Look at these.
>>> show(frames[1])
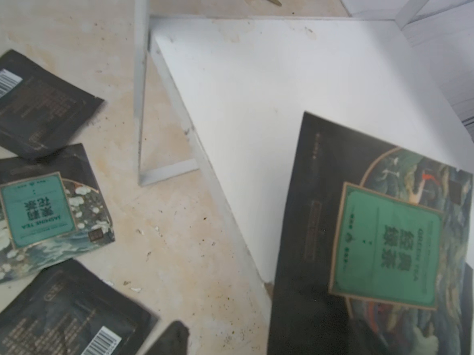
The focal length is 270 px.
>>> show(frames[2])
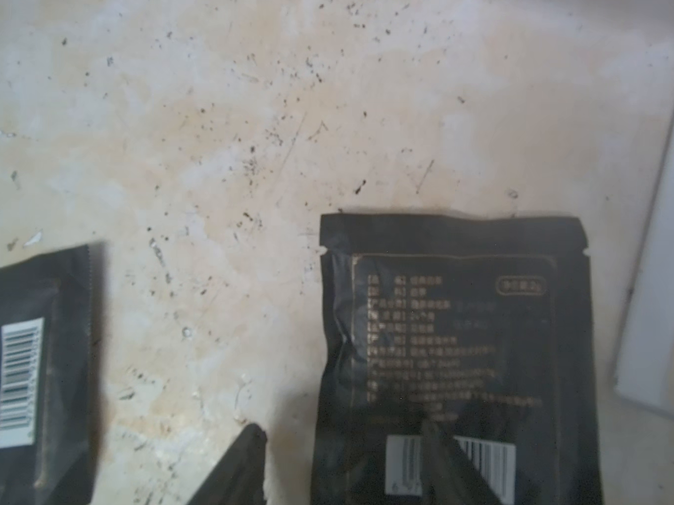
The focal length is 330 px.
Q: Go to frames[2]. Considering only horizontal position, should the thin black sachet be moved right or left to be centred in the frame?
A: left
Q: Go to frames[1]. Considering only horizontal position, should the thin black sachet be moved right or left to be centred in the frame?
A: right
